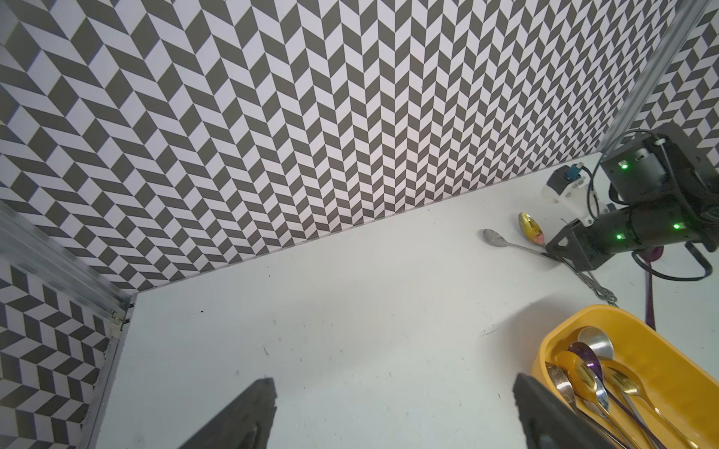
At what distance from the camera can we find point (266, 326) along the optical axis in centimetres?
39.3

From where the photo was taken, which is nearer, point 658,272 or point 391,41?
point 391,41

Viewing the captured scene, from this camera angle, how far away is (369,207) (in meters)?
0.53

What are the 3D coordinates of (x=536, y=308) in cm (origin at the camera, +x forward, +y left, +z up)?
(40.0, -25.5, -10.7)

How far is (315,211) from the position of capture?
48.5cm

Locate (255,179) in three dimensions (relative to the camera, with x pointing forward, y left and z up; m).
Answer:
(0.404, 0.194, 0.085)

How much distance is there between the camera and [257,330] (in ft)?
1.28

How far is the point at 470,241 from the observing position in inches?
19.56

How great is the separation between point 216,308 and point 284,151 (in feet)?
0.88

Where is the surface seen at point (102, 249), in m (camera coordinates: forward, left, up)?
(0.388, 0.425, -0.018)

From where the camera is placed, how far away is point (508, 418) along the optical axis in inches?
12.10

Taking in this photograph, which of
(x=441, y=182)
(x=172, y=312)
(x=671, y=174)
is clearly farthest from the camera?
(x=441, y=182)

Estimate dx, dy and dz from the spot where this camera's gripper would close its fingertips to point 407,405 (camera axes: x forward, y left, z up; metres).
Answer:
(0.224, -0.039, -0.151)

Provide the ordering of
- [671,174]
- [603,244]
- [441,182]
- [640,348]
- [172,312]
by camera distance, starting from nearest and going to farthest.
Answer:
1. [671,174]
2. [640,348]
3. [603,244]
4. [172,312]
5. [441,182]

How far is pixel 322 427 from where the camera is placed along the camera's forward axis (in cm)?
30.6

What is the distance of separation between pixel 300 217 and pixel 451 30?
0.37m

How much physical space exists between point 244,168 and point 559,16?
0.56 metres

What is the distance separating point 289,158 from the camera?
0.40 m

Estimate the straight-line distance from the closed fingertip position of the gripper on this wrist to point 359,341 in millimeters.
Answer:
295

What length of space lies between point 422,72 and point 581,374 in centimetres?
44.7

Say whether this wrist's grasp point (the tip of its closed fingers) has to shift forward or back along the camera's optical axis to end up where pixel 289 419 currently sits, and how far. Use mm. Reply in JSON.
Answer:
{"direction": "forward", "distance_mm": 217}

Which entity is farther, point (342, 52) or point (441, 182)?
point (441, 182)

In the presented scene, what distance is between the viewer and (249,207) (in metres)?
0.43

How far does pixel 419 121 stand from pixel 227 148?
31.2 centimetres

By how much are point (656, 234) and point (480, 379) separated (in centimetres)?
27.3

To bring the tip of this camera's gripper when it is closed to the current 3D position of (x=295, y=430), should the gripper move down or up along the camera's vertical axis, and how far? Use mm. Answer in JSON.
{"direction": "down", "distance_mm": 171}
